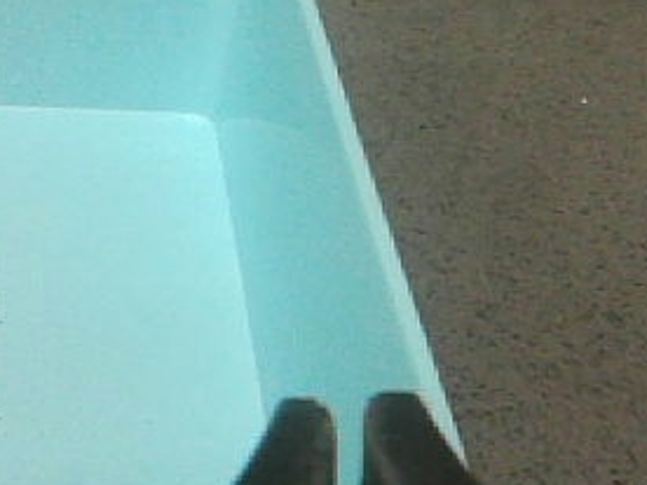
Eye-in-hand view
Operator: Give the depth of pixel x=80, y=123 relative to the camera. [centimeters]
Robot: 44.1
Operator: Are the camera and pixel x=390, y=127 separated by more than 100 cm?
Robot: No.
Operator: What is the depth value of pixel x=41, y=340 in centimeters?
Robot: 35.5
Operator: Estimate the camera's range to pixel x=594, y=441. [centimeters]
Robot: 36.5
Operator: Check whether the distance from the camera to pixel x=174, y=443 is below 14 cm.
Robot: No.
